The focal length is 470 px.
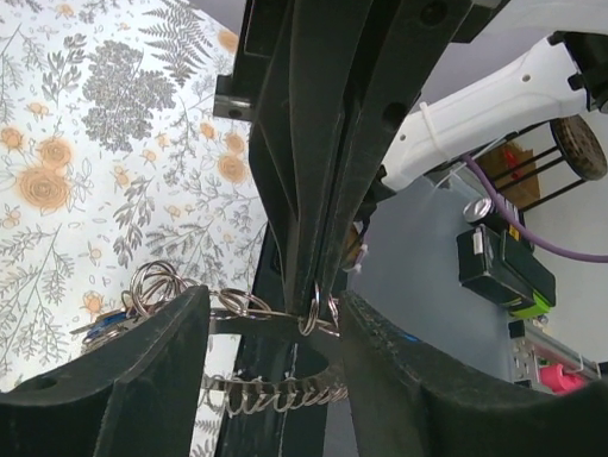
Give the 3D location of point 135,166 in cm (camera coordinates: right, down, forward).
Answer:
(-18.1, -6.7, 49.1)

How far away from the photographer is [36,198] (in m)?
0.41

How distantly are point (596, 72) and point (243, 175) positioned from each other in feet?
1.22

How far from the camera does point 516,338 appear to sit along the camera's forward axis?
0.82 metres

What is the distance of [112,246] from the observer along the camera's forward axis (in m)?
0.44

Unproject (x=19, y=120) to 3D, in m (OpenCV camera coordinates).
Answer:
(-0.272, -0.103, 0.431)

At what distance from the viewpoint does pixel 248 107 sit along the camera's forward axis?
201 mm

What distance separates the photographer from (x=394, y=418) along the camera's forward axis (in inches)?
3.10

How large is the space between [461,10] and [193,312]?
4.49 inches

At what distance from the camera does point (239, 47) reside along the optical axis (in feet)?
0.58

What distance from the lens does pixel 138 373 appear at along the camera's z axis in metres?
0.08

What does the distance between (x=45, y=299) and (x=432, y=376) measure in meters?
0.39

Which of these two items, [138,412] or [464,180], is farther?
[464,180]

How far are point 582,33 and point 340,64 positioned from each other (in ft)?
1.18

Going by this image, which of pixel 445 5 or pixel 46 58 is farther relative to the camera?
pixel 46 58

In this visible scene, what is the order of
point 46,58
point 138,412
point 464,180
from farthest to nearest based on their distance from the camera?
1. point 464,180
2. point 46,58
3. point 138,412

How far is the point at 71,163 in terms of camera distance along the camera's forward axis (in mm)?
447

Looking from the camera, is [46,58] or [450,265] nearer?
[46,58]

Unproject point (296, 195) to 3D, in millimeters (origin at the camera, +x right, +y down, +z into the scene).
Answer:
(-3, -12, 175)

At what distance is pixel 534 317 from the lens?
2.808ft

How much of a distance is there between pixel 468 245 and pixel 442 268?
7.2 centimetres

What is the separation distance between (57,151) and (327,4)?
0.40 metres

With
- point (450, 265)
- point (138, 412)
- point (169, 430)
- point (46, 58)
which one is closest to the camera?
point (138, 412)
